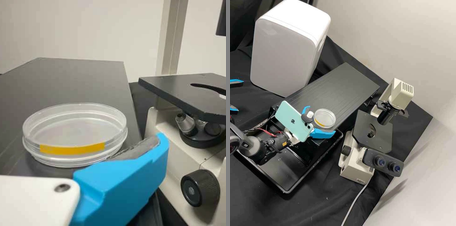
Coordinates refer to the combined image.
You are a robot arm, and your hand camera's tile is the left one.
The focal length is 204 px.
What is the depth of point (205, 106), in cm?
23.7
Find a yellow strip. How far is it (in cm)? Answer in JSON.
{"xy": [72, 148], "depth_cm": 14.9}
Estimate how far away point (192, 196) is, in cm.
25.6
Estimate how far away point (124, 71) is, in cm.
47.2
